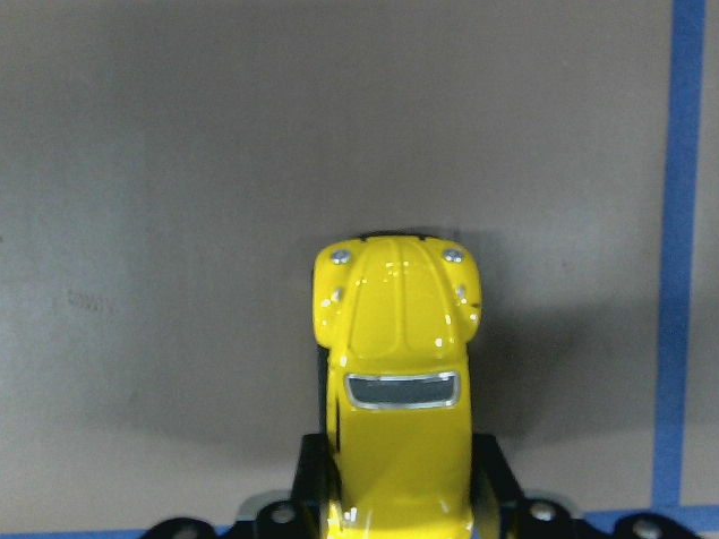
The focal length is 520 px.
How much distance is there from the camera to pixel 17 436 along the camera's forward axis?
0.176 meters

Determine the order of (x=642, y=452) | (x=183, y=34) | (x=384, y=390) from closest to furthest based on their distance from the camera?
(x=384, y=390) → (x=183, y=34) → (x=642, y=452)

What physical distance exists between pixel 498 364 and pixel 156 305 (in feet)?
0.376

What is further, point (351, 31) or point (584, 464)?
point (584, 464)

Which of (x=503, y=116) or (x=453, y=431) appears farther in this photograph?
(x=503, y=116)

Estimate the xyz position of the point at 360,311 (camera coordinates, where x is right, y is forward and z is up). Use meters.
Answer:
(0.000, 0.140, -0.011)

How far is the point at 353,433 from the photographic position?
13.6cm

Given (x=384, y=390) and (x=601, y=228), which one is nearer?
(x=384, y=390)

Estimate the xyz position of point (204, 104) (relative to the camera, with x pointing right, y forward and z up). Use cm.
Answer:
(-4.8, 16.3, 5.1)

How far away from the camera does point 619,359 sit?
6.94 inches

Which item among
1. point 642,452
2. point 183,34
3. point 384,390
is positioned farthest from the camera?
point 642,452

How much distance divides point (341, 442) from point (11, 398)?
11.7 cm

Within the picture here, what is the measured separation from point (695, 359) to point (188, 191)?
178 mm

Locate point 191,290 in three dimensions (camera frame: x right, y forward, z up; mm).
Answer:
(-54, 170, -7)

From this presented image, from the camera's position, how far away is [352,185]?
0.547 ft

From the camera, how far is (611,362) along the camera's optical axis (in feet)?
0.579

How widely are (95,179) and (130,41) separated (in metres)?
0.044

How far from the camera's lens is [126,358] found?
0.173 meters

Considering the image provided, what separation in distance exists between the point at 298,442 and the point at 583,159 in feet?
0.435

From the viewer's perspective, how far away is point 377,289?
0.464 feet

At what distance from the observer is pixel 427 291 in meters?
0.141

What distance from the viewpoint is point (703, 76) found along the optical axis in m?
0.164

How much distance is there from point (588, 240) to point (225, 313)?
0.396ft
